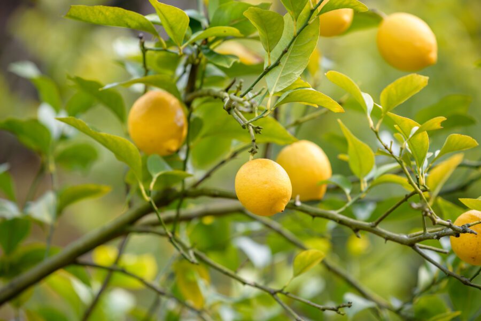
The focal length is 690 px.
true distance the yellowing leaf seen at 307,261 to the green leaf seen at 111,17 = 32cm.
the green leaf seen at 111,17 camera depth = 65cm.
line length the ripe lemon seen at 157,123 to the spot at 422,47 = 31cm.
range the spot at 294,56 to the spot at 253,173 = 11cm.
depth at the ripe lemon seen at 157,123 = 71cm.
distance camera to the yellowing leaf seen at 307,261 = 72cm.
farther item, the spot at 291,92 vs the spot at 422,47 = The spot at 422,47.
